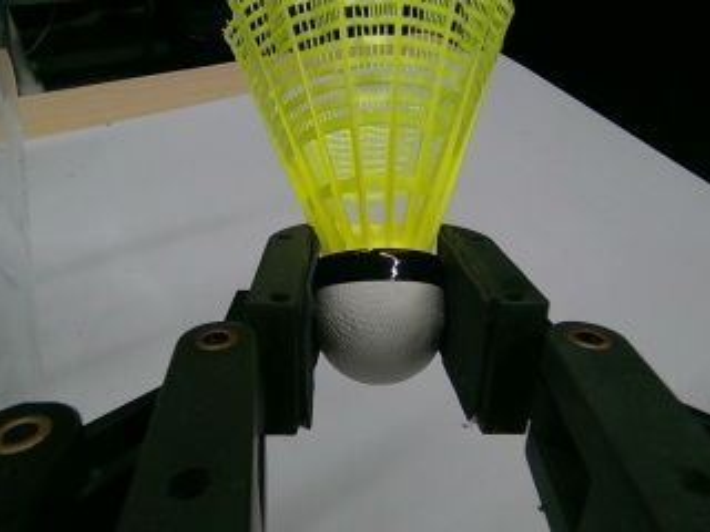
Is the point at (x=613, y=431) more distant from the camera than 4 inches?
no
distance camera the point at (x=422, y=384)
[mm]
The point at (x=422, y=384) sits about 237 millimeters away.
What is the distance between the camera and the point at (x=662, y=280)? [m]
It's 0.312 meters away.
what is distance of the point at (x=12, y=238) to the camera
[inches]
Close to 10.2 inches.
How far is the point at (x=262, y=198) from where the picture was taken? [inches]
The camera is 12.2 inches from the point at (x=262, y=198).
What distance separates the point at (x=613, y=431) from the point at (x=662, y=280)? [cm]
Roughly 30.8 centimeters in a straight line.
